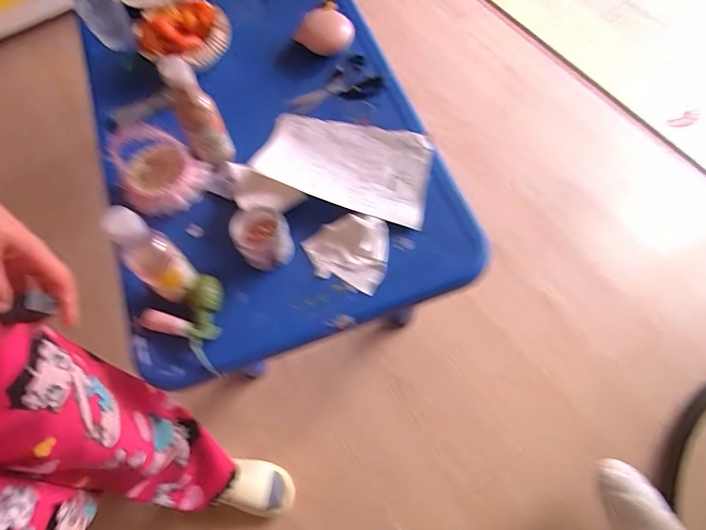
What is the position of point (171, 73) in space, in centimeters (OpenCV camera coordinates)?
(-26.0, -27.5, 64.1)

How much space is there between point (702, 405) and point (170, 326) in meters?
1.253

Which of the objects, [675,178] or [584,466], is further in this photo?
[675,178]

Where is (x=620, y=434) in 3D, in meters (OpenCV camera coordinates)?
(0.639, 0.406, 1.054)

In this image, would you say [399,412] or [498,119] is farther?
[498,119]

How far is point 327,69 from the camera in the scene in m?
0.882

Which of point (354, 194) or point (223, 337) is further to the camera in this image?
point (354, 194)

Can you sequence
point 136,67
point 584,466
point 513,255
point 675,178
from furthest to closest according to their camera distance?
1. point 675,178
2. point 513,255
3. point 584,466
4. point 136,67

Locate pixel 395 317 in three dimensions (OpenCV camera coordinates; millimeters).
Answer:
(109, 134, 1128)

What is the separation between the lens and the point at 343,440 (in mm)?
1071

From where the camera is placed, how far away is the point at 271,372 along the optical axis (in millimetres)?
1098

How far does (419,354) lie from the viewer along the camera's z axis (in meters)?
1.109

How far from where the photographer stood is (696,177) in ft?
4.685

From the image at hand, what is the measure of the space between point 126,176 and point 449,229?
0.543 metres

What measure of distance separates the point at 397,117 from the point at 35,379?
0.681 metres

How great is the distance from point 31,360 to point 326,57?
720 mm

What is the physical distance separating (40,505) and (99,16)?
86.6cm

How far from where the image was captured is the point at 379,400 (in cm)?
109.2

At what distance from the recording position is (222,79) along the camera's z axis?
2.901 feet

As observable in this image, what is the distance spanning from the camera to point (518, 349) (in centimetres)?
113.6

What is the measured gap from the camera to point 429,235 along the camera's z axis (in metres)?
0.723

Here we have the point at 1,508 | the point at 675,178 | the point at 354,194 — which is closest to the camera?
the point at 1,508

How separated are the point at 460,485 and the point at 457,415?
15.4cm
